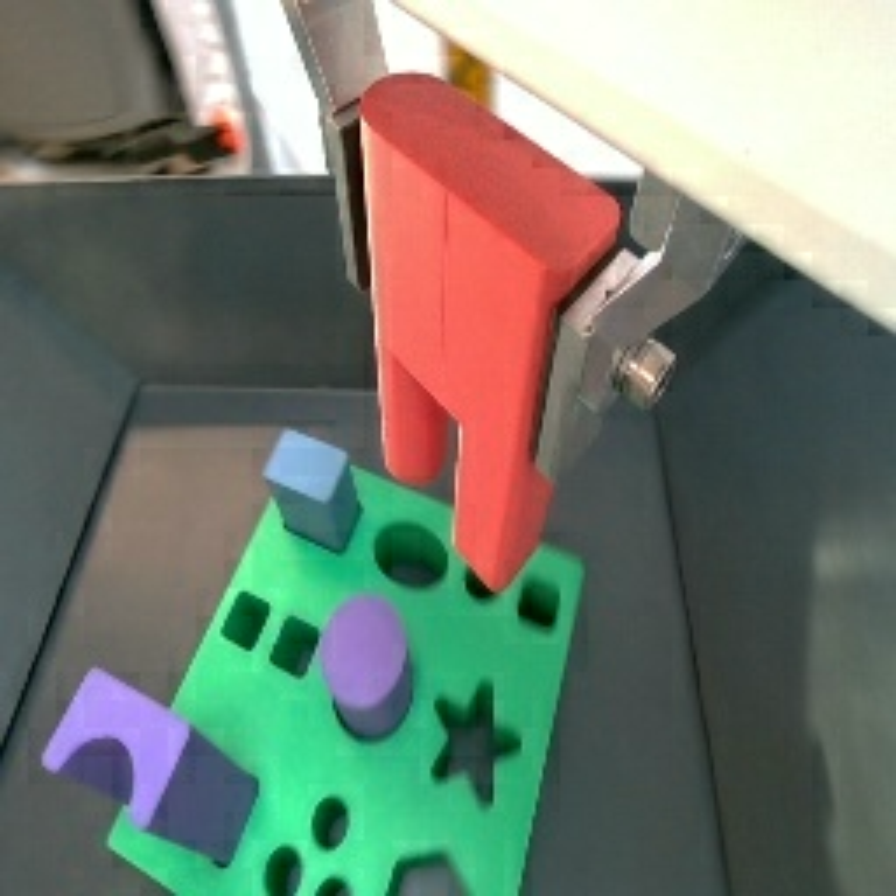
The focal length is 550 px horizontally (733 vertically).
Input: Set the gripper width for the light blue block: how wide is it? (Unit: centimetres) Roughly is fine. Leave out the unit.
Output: 7
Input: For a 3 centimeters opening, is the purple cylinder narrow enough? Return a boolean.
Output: False
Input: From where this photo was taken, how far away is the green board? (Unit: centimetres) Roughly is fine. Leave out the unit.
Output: 35
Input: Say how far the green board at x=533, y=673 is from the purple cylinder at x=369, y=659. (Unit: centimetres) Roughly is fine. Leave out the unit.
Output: 11
